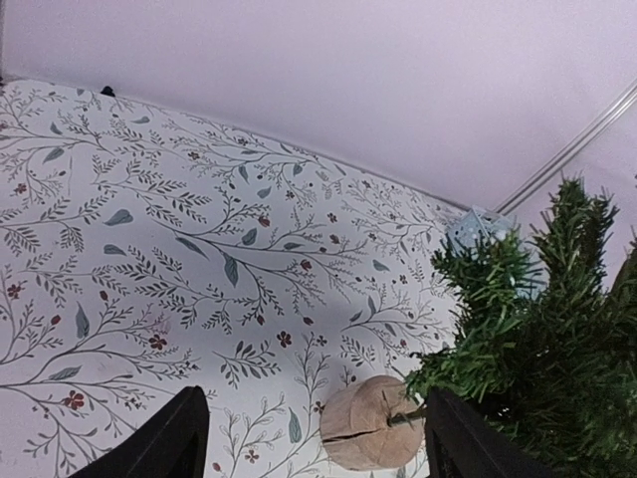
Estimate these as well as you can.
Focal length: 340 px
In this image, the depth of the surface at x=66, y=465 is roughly 16 centimeters.
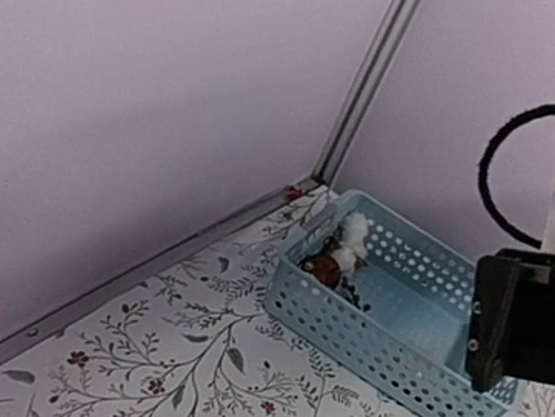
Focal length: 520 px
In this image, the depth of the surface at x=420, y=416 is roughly 51 centimeters.
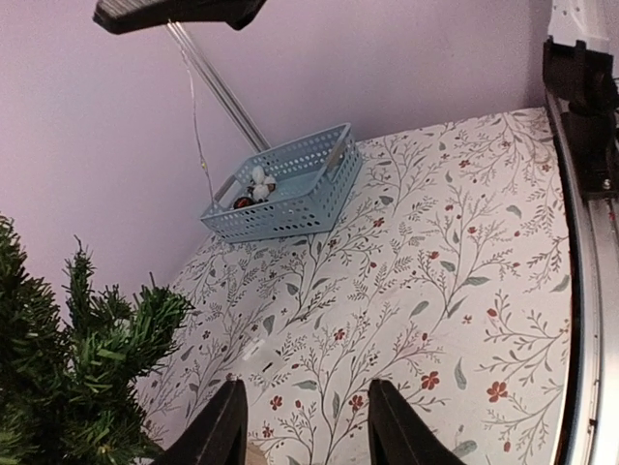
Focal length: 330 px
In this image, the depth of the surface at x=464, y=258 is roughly 34 centimeters.
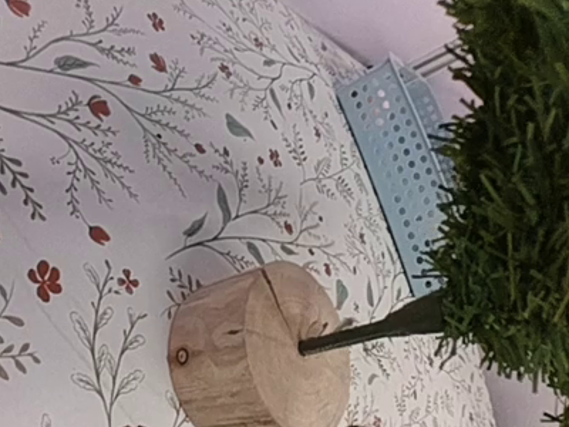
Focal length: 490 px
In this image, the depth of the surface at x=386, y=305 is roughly 47 centimeters.
